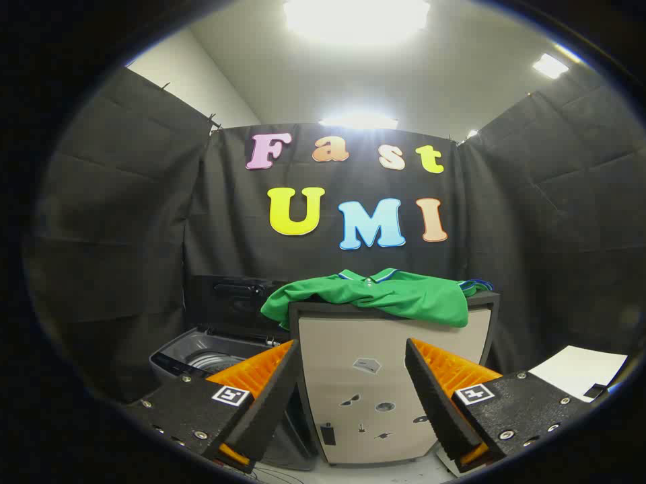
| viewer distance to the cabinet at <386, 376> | 298 mm |
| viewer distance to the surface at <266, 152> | 1224 mm |
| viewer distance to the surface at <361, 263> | 1095 mm |
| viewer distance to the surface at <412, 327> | 299 mm |
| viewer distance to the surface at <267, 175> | 1205 mm |
